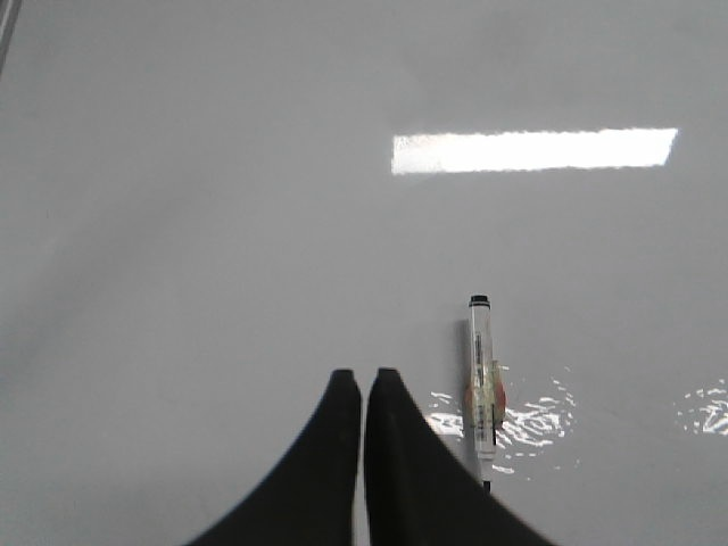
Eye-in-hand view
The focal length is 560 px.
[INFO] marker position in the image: (480,381)
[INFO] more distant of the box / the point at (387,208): not visible
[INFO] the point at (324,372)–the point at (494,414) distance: 5.0 inches
